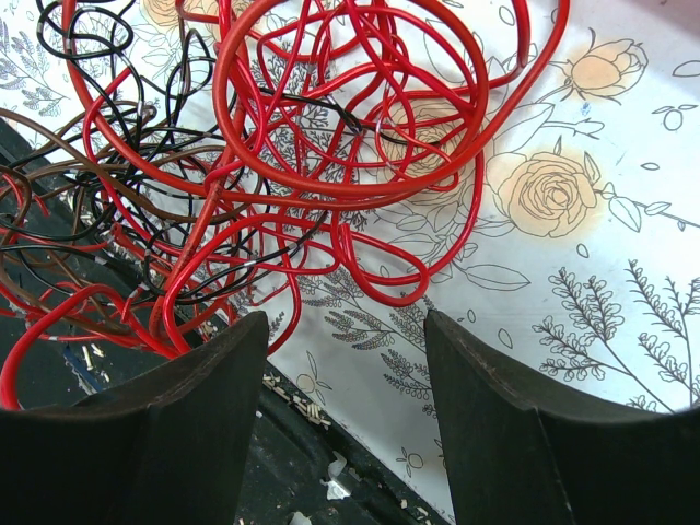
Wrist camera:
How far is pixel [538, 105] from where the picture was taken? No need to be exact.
5 inches

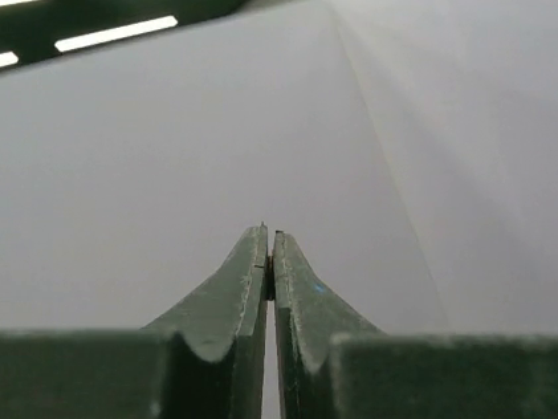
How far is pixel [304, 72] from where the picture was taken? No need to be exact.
39 inches

